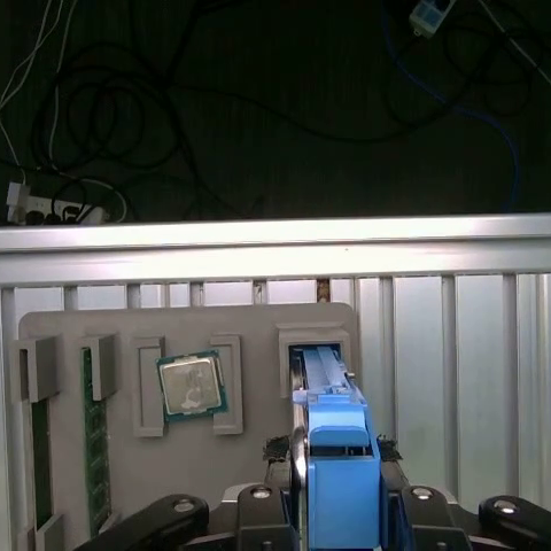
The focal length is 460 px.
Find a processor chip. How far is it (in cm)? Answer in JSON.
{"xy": [191, 383], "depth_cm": 26.4}
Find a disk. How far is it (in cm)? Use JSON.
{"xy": [321, 370], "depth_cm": 19.2}
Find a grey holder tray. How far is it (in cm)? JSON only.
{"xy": [68, 327], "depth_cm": 27.2}
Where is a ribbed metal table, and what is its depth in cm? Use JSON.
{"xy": [506, 346], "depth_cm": 29.0}
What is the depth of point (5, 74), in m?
1.105
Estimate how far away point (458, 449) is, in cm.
28.9
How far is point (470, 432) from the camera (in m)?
0.290
